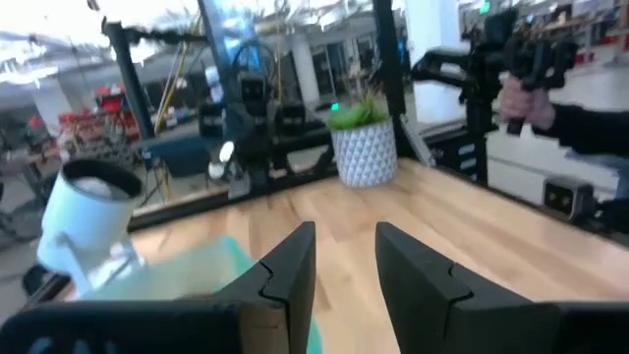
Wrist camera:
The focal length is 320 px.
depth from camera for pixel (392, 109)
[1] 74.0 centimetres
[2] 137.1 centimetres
1
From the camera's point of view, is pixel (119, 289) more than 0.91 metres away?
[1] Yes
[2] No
2
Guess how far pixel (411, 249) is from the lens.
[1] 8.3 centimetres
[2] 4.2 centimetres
1
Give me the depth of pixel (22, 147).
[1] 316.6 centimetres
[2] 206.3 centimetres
1
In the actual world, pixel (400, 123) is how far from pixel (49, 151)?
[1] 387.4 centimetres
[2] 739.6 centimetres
1
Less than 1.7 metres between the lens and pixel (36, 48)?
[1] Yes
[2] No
2
